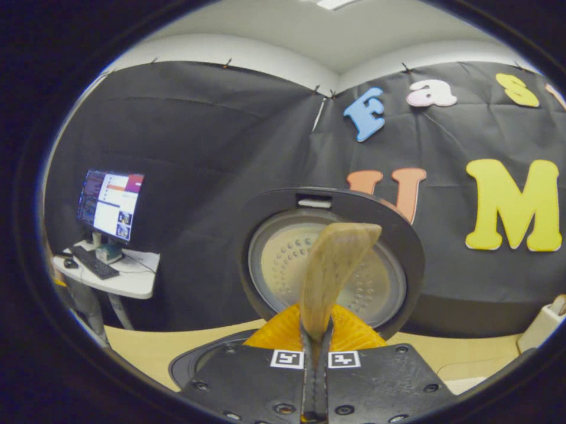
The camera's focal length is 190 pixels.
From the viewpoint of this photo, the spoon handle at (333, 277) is 3.5 in away.
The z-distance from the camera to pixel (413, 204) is 23.1 in.
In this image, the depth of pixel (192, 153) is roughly 36.5 in.
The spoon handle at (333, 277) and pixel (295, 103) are 49.5 in apart.
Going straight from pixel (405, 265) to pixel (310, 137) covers 44.3 in.
